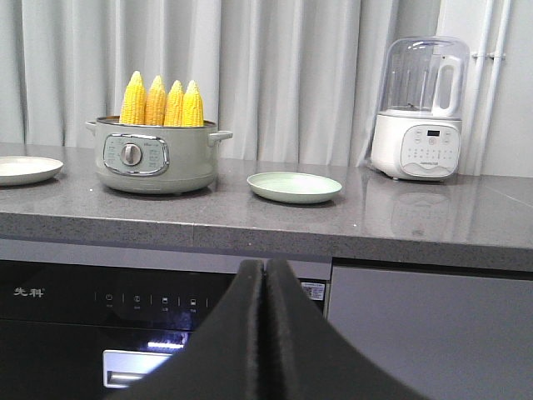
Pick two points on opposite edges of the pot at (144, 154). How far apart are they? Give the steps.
Actual size ≈ 22.7 cm
Edges: (95, 152), (216, 159)
Size in pixels = √((216 − 95)² + (159 − 152)²) = 121 px
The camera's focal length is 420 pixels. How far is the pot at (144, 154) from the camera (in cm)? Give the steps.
Distance from the camera = focal length × actual size ÷ size in pixels = 420 × 22.7 ÷ 121 = 78.8 cm
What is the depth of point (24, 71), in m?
1.259
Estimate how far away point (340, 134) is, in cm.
125.2
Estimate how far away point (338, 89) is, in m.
1.223
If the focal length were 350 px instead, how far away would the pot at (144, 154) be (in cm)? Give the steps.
Distance from the camera = focal length × actual size ÷ size in pixels = 350 × 22.7 ÷ 121 = 65.7 cm
